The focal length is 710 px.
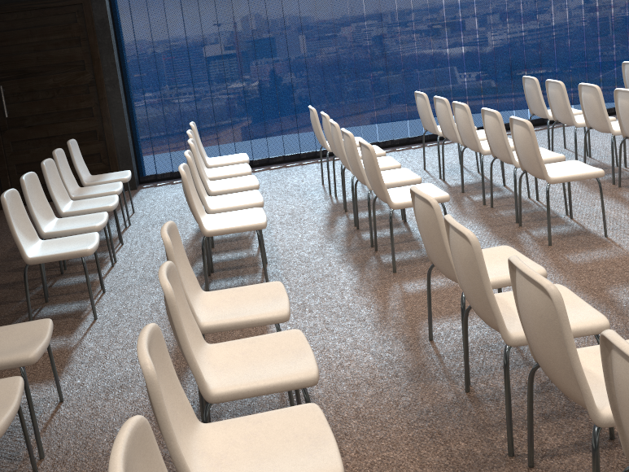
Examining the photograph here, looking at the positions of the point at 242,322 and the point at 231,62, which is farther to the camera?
the point at 231,62

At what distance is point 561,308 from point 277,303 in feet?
5.09

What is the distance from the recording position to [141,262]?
19.3 ft

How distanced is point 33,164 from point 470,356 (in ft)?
21.2

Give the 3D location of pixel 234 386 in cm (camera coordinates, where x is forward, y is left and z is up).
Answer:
(272, 30, -55)

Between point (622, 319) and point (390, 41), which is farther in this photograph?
point (390, 41)

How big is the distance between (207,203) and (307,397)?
121 inches

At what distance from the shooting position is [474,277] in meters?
2.86

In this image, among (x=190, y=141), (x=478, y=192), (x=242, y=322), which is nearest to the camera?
(x=242, y=322)

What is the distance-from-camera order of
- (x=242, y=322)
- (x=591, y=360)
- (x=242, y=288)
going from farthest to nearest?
1. (x=242, y=288)
2. (x=242, y=322)
3. (x=591, y=360)

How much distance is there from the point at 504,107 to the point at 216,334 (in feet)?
20.6

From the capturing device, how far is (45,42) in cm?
808

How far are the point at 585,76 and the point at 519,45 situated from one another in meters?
1.01

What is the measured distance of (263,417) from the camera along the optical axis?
98.3 inches

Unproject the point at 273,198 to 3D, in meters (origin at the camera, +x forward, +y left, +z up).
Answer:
(7.45, 0.43, 0.40)

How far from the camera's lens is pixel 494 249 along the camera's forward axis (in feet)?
12.5

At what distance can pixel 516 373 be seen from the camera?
3.54 meters

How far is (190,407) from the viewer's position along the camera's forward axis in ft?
8.07

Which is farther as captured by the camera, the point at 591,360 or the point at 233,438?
the point at 591,360

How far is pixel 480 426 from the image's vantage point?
316cm

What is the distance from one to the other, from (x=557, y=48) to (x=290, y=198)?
439cm

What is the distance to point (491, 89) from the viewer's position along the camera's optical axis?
9250mm

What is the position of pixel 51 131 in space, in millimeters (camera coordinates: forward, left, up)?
(8355, 3152, 1244)
